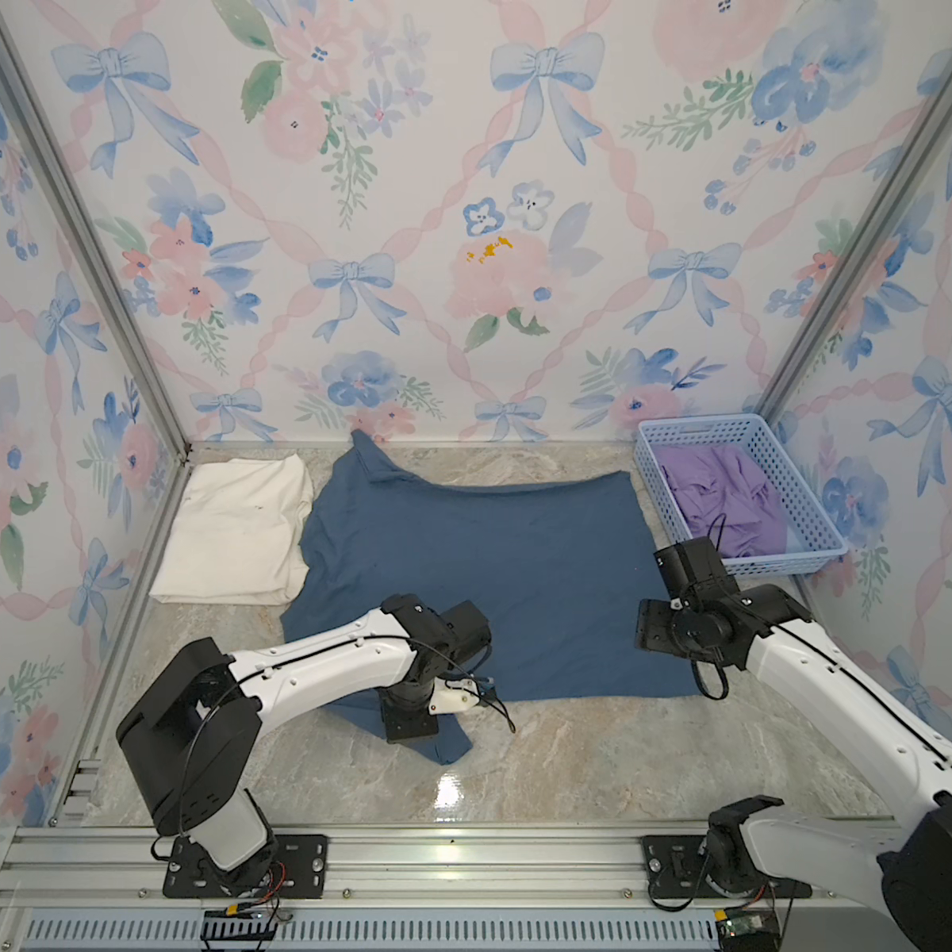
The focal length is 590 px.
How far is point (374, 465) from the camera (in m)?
1.19
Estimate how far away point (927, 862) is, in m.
0.41
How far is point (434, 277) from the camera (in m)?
0.98
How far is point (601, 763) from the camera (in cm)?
84.5
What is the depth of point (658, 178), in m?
0.87
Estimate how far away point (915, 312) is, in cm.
84.3
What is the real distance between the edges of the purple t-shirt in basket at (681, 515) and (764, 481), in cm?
20.7
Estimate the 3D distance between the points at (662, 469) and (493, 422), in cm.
34.6
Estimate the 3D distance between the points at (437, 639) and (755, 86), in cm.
82.5
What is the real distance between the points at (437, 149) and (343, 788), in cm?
90.8
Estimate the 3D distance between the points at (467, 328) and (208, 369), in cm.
49.7
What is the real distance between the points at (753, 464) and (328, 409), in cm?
85.2
